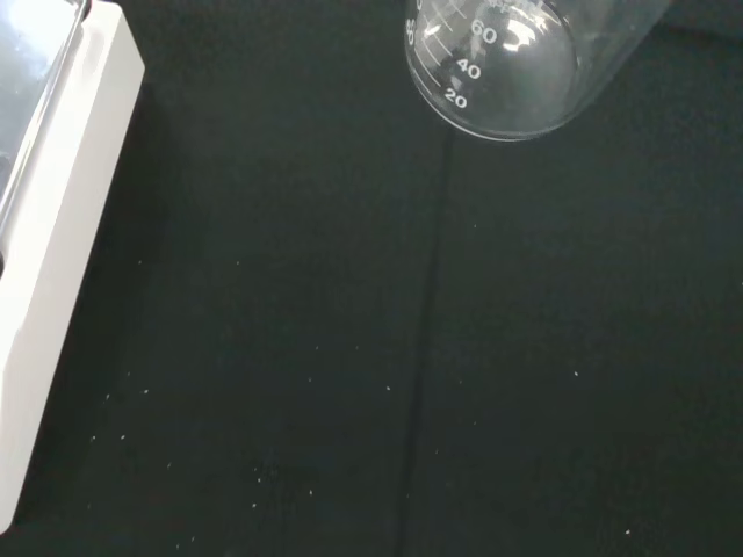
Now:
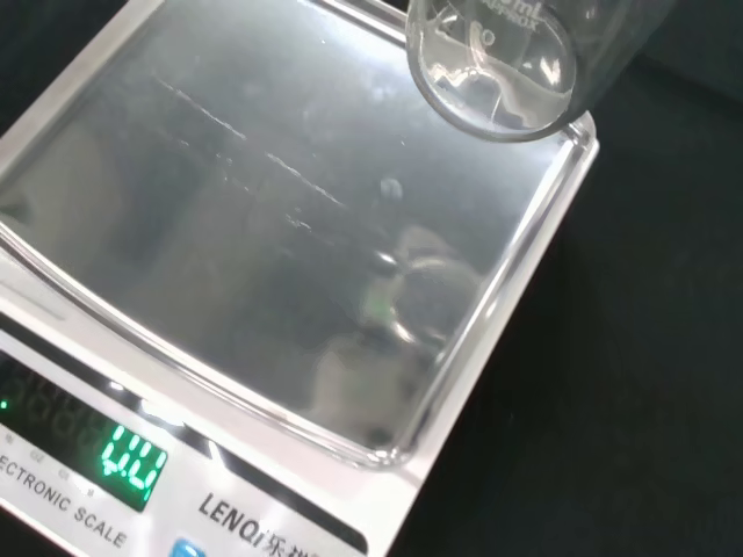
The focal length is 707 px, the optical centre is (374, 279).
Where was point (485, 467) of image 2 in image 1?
[122, 311]
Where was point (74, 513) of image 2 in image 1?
out of view
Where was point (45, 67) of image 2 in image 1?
out of view
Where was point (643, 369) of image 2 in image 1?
[237, 191]
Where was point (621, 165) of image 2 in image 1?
[182, 29]
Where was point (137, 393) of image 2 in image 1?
out of view
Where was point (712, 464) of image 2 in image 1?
[307, 246]
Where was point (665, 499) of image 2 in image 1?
[276, 285]
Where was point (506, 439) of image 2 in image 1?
[135, 283]
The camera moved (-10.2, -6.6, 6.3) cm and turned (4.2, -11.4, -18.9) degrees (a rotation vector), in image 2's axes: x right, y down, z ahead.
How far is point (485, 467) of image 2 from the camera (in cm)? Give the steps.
Match in image 1: (122, 311)
Lens distortion: small
Corrected for the turn = (122, 311) rotated by (-4.2, 11.4, 18.9) degrees = (264, 302)
Disparity in x = 264 - 485 = -221 px
Pixels from centre = 264 - 374 = -110 px
Depth = (focal length * move right - pixels from centre * move ahead) / disparity = (707 * (-10.2) - (-110) * 6.3) / (-221) = (-7211.4 - (-693)) / (-221) = -6518.4 / (-221) = 29.5 cm
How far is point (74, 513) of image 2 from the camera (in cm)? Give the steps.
Match in image 1: out of view, so can't triangulate
Depth ~ 25.7 cm
